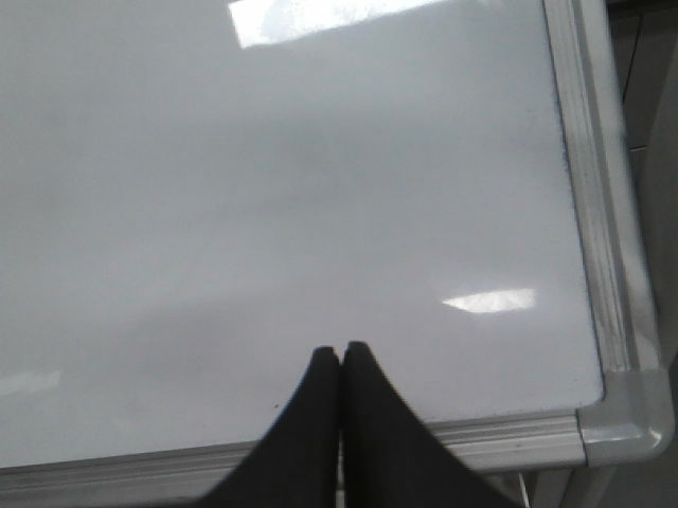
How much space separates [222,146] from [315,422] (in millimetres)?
150

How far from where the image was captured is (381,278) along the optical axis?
0.648 feet

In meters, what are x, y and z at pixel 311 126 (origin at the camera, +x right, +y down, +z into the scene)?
(-0.012, -0.046, 0.204)

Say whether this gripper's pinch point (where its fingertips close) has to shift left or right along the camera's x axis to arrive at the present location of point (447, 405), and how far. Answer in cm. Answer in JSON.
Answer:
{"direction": "right", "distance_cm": 3.8}

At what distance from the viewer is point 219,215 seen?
20.7cm

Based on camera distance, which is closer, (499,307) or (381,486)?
(381,486)

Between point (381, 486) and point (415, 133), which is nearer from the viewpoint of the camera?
point (381, 486)

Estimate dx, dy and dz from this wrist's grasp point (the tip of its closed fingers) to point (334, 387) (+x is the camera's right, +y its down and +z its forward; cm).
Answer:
(-0.2, -0.6, -2.4)

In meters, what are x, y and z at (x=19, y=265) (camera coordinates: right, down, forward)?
(-0.130, 0.009, 0.211)

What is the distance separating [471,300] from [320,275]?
2.27 inches

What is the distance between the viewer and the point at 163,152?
0.211 m

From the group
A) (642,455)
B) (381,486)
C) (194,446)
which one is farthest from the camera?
(194,446)

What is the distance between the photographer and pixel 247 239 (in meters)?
0.205

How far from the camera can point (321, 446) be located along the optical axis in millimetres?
75

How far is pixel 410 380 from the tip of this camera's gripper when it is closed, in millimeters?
82

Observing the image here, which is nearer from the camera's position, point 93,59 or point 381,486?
point 381,486

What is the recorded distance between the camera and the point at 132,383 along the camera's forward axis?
8.17 inches

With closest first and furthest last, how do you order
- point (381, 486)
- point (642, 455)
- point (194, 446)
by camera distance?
point (381, 486) < point (642, 455) < point (194, 446)

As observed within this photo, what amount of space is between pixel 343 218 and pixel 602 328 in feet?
0.332

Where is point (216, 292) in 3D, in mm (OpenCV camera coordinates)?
(-50, 20, 205)

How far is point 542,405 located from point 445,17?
0.149 m

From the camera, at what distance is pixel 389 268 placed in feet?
0.648

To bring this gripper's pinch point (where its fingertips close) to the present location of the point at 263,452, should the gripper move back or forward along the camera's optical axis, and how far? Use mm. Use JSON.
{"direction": "back", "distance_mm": 43}

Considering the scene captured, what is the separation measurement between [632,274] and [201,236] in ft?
0.527

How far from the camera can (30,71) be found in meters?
0.216

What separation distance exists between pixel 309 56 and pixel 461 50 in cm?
5.9

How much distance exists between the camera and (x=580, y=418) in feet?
0.603
